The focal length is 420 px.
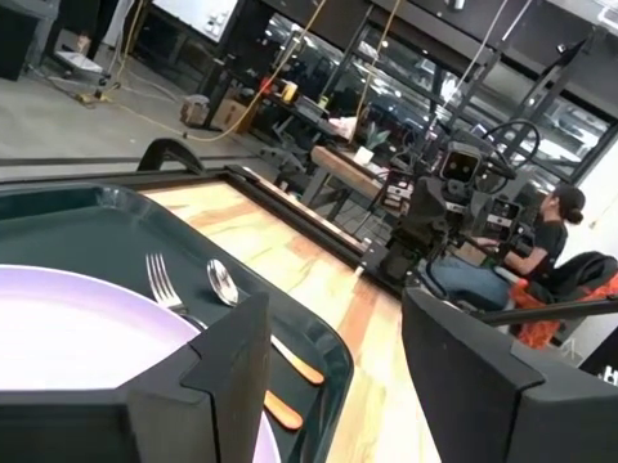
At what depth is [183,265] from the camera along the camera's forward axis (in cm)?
46.0

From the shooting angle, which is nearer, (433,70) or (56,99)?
(56,99)

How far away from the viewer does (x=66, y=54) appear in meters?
3.68

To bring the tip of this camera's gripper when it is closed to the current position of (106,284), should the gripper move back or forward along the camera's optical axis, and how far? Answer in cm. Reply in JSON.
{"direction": "forward", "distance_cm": 18.6}

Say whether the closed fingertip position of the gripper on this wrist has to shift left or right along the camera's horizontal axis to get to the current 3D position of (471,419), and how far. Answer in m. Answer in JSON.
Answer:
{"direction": "right", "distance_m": 0.021}

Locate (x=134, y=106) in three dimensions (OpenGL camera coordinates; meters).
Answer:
(-1.763, 1.265, -4.147)

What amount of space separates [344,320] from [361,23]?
4.52 m

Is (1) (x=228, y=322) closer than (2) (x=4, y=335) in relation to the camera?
Yes

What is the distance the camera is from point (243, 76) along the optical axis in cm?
445.4

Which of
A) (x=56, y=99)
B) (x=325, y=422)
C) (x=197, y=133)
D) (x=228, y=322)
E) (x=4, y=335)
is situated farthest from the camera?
(x=197, y=133)

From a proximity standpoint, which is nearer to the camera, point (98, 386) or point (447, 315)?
point (447, 315)

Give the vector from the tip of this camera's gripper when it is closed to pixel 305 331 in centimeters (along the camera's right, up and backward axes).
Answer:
(-1.1, -9.1, -35.5)

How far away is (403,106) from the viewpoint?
4.53 m

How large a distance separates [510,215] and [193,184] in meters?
0.49

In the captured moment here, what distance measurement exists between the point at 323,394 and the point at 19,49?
3.64 metres

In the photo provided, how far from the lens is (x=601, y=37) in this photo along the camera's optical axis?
4275 millimetres

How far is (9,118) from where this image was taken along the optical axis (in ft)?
8.23

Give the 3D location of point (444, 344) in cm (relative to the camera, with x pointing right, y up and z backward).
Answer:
(2.6, -2.2, -8.0)

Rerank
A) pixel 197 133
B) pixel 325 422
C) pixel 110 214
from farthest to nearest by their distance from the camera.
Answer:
pixel 197 133
pixel 110 214
pixel 325 422

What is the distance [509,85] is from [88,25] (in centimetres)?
416.4

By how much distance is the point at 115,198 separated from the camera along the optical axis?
48.3cm

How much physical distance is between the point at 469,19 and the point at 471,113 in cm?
94.6

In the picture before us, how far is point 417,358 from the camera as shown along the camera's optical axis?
0.09 meters

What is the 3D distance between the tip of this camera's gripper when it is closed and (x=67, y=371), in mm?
237

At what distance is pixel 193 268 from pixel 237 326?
0.40 meters

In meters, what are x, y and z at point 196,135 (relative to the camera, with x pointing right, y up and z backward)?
(-1.166, 0.988, -4.274)

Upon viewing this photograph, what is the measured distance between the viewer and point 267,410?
33.4 cm
